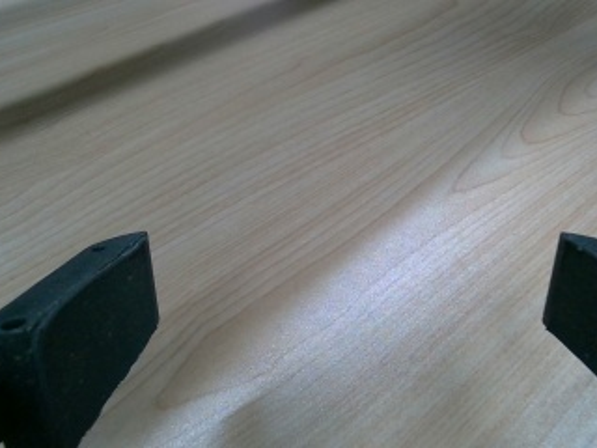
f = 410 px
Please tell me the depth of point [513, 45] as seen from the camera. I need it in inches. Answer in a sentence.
The camera is separated from point [513, 45] by 8.9 inches.
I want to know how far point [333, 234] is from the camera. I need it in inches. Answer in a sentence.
Point [333, 234] has a depth from the camera of 5.9 inches.
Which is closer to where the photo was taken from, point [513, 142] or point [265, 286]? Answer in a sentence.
Of point [513, 142] and point [265, 286], the lower depth value goes to point [265, 286].
